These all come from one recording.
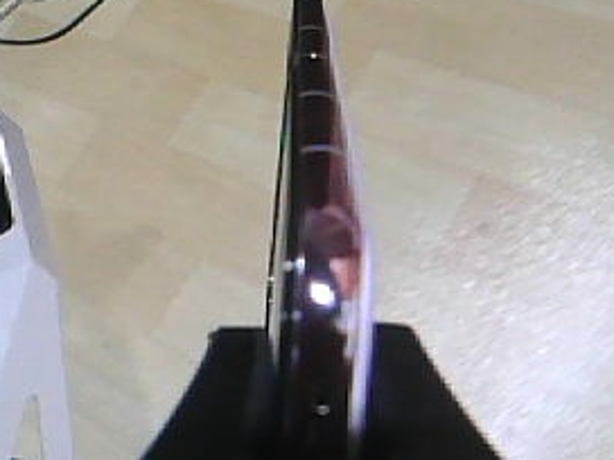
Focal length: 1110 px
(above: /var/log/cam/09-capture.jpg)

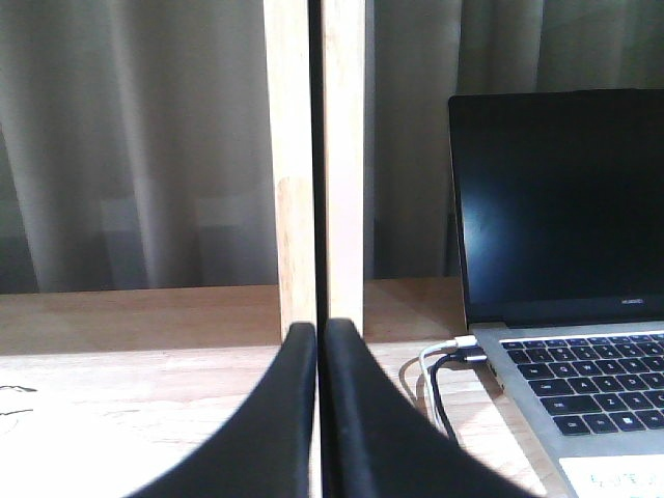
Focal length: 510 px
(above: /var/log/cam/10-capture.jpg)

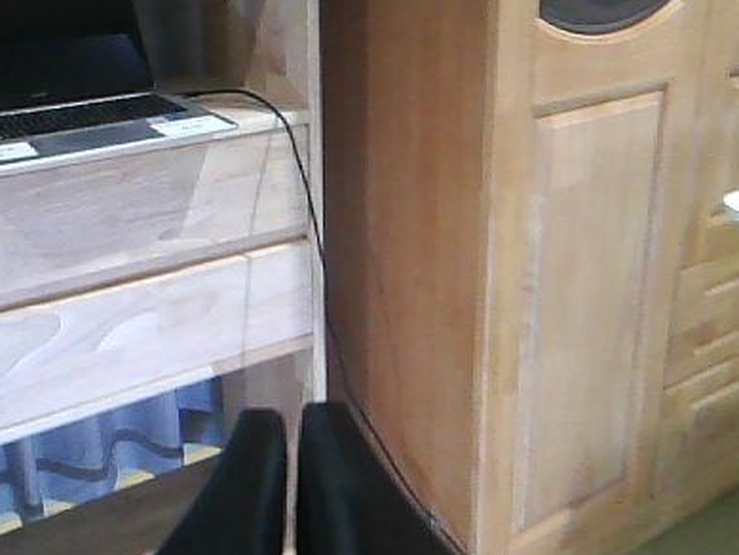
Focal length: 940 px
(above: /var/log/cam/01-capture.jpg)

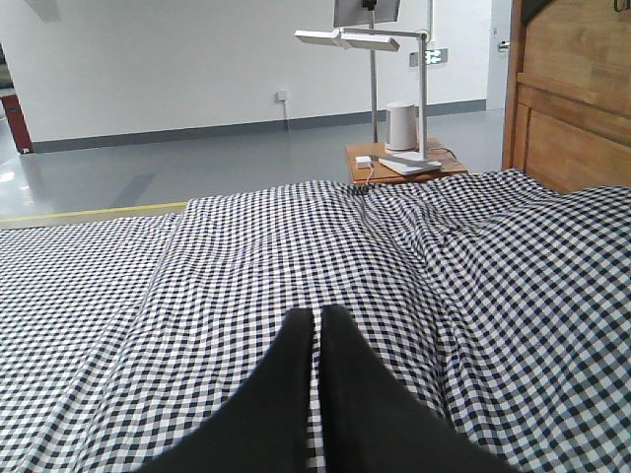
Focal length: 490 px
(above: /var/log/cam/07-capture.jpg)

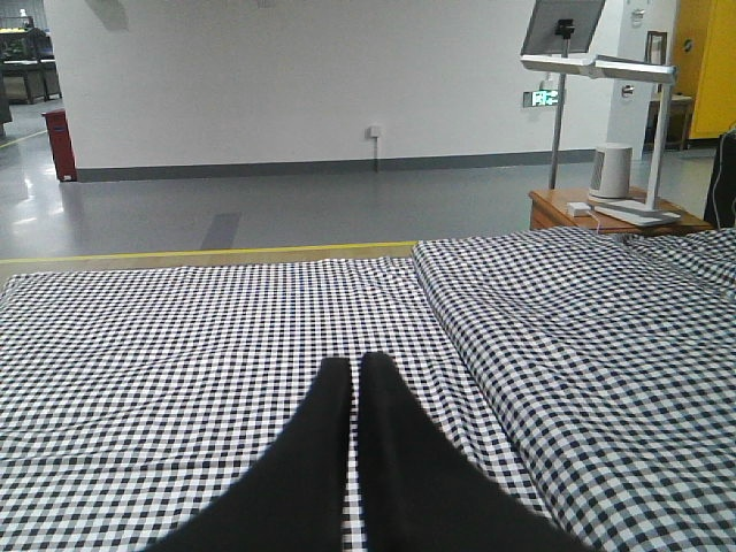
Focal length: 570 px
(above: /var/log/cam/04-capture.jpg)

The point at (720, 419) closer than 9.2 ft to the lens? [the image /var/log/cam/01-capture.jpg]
Yes.
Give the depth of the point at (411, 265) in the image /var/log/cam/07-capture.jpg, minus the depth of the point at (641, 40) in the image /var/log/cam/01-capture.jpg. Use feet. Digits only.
-0.8
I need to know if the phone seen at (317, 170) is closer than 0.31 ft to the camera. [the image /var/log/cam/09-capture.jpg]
No.
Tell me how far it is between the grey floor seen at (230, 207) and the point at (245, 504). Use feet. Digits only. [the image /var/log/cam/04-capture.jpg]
12.9
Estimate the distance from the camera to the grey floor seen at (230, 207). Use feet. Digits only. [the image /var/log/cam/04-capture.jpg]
12.8
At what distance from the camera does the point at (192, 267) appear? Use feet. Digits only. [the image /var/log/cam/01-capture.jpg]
3.7
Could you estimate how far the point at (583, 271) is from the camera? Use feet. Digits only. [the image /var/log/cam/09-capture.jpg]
4.1
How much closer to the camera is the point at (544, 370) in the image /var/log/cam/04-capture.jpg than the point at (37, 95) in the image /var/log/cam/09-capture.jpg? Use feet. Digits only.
3.2
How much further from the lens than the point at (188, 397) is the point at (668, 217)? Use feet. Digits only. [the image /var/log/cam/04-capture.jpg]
2.6
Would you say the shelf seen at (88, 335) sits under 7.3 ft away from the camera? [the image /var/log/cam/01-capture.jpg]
Yes.
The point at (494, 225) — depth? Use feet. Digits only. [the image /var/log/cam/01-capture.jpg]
3.8
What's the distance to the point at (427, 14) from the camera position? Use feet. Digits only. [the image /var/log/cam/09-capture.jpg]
5.0
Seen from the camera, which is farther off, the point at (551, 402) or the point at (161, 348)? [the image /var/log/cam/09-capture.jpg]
point at (161, 348)
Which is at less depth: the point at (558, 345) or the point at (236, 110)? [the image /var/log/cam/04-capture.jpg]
point at (558, 345)
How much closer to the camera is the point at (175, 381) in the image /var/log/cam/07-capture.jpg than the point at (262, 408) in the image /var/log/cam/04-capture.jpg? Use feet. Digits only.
0.7
